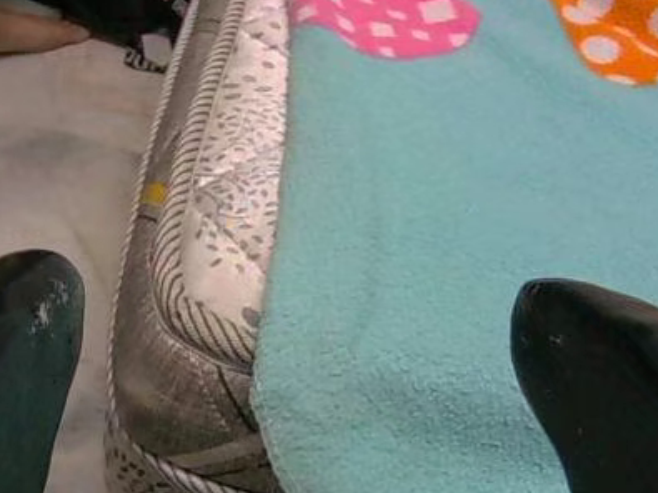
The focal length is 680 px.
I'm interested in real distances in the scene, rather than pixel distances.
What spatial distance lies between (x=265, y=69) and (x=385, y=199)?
0.10 meters

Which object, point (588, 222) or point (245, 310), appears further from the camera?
point (588, 222)

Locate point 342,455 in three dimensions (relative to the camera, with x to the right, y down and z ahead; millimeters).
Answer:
(4, 66, 214)

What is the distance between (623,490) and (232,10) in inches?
12.94

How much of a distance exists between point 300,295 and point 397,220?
0.184ft

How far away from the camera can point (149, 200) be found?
0.28m

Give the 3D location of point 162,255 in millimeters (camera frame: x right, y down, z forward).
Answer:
(-62, 3, 247)

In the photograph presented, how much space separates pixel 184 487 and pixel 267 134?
0.15 meters

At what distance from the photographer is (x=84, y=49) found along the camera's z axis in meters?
1.00

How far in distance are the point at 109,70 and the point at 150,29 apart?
0.313 feet

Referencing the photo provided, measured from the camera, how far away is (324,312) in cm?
22.5

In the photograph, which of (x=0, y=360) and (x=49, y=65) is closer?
(x=0, y=360)

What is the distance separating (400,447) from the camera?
0.22 m

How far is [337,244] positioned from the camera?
0.25m

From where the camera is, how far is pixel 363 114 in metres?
0.31

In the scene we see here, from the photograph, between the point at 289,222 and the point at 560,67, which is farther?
the point at 560,67

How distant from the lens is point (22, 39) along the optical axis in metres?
0.95

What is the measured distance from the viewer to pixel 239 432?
0.760 feet

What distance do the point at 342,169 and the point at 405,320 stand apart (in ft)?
0.24

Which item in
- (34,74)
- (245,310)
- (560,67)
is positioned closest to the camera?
(245,310)

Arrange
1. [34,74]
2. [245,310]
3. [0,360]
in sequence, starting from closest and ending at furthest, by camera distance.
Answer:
[0,360], [245,310], [34,74]

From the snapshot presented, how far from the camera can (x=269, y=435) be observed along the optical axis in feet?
0.69

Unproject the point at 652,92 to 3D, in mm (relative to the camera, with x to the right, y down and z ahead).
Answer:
(164, -79, 365)
